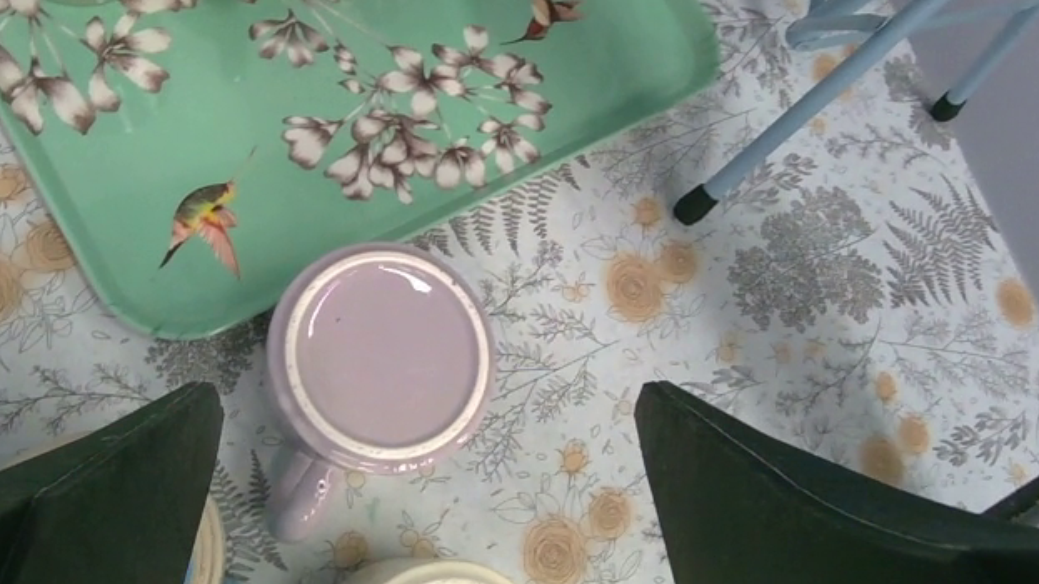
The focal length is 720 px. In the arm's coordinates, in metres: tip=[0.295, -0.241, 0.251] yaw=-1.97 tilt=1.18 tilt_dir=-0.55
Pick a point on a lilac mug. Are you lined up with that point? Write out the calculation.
Lilac mug: pixel (379, 327)
Where the gripper would land if lowered straight down: (305, 447)
Gap right in the image ≈ 0.028 m
Gap up in the image ≈ 0.052 m
Image right, in the arm's axes = (cos(yaw), sin(yaw)) = (cos(-1.97), sin(-1.97)) = (-0.389, -0.921)
Image up, in the arm's axes = (-sin(yaw), cos(yaw)) = (0.921, -0.389)
Move = gap right · image right + gap up · image up = 0.028 · (-0.389, -0.921) + 0.052 · (0.921, -0.389) = (0.037, -0.046) m
New position = tip + move = (0.295, -0.241) + (0.037, -0.046) = (0.332, -0.287) m
Distance to move = √(0.037² + (-0.046)²) = 0.059 m
Lined up (within 0.02 m)? 0.059 ≥ 0.02, so no
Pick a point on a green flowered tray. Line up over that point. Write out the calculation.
Green flowered tray: pixel (329, 69)
Where the gripper would land if lowered straight down: (305, 447)
Gap right in the image ≈ 0.013 m
Gap up in the image ≈ 0.225 m
Image right, in the arm's axes = (cos(yaw), sin(yaw)) = (cos(-1.97), sin(-1.97)) = (-0.389, -0.921)
Image up, in the arm's axes = (-sin(yaw), cos(yaw)) = (0.921, -0.389)
Move = gap right · image right + gap up · image up = 0.013 · (-0.389, -0.921) + 0.225 · (0.921, -0.389) = (0.202, -0.099) m
New position = tip + move = (0.295, -0.241) + (0.202, -0.099) = (0.497, -0.340) m
Distance to move = √(0.202² + (-0.099)²) = 0.225 m
Lined up to begin with (within 0.02 m)? 0.225 ≥ 0.02, so no
